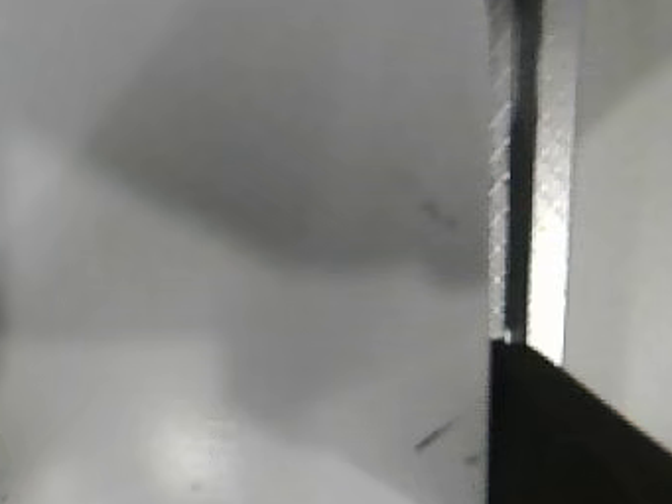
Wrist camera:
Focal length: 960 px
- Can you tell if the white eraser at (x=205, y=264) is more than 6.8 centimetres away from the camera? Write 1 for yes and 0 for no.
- 1
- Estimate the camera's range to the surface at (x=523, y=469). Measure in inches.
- Roughly 4.2 inches.
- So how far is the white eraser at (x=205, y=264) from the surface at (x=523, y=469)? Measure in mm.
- Roughly 40 millimetres.
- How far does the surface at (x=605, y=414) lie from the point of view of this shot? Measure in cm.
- Roughly 10.2 centimetres.
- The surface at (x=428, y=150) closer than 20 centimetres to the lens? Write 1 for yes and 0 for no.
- 1
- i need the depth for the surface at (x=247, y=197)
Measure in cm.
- Roughly 10.2 centimetres.
